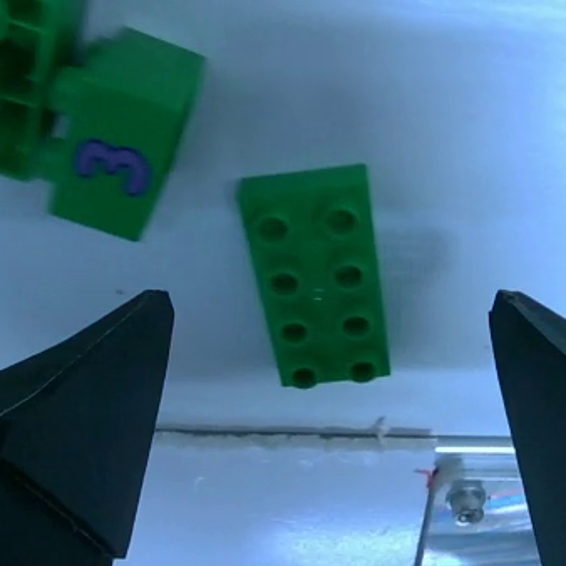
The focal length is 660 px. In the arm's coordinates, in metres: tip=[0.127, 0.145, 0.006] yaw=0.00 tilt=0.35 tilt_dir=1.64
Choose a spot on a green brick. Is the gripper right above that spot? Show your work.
Green brick: at (308, 226)
Spot straight below the gripper: (331, 267)
Error right in the picture ≈ -0.005 m
Error up in the picture ≈ 0.011 m
Picture right, in the arm's axes = (cos(yaw), sin(yaw)) = (cos(0.00), sin(0.00)) = (1.000, 0.000)
Picture up, in the arm's axes = (-sin(yaw), cos(yaw)) = (0.000, 1.000)
Move = error right × picture right + error up × picture up = -0.005 × (1.000, 0.000) + 0.011 × (0.000, 1.000) = (-0.005, 0.011) m
Goal = tip + move = (0.127, 0.145) + (-0.005, 0.011) = (0.122, 0.156) m
Distance to move = √((-0.005)² + 0.011²) = 0.012 m
Lined up (within 0.02 m)? 0.012 < 0.02, so yes
